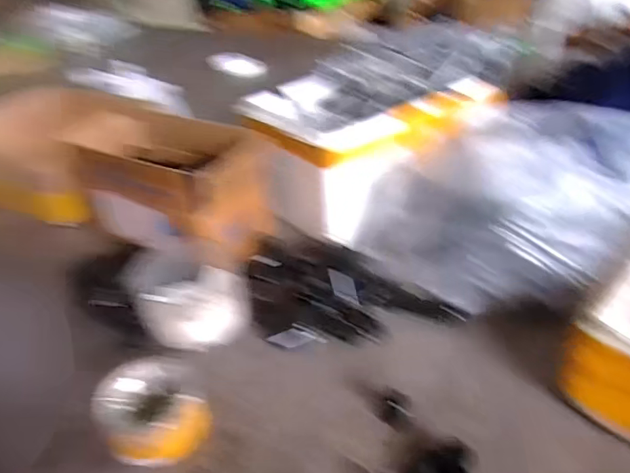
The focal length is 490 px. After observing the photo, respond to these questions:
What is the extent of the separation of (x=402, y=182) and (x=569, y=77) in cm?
52.3

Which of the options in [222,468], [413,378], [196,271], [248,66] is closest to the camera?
[222,468]

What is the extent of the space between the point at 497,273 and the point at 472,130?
220mm

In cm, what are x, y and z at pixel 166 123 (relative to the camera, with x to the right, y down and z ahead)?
(-22.7, -17.2, 75.0)

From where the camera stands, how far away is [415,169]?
0.57 m

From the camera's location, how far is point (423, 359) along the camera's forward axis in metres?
0.52

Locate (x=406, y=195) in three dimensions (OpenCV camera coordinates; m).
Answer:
(0.107, -0.047, 0.574)

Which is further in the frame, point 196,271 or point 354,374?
point 196,271

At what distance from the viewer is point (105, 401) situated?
0.45 meters

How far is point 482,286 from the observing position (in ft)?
1.75

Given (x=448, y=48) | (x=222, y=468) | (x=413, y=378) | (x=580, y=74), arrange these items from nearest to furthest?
(x=222, y=468)
(x=413, y=378)
(x=448, y=48)
(x=580, y=74)

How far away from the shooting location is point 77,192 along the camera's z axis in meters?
0.74

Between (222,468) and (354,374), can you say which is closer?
(222,468)

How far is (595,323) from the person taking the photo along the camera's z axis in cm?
40.3

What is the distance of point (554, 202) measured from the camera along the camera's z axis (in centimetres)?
50.4

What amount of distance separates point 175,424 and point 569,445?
1.162 ft

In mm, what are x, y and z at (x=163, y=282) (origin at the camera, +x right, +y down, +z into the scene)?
(-183, 56, 591)

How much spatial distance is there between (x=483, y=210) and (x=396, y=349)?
17.3cm

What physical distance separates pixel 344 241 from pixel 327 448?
29.2cm

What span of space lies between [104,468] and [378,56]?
2.171ft

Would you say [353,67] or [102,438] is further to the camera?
[353,67]

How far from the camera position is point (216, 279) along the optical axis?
2.016ft

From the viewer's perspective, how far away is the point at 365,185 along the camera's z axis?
65.4 cm
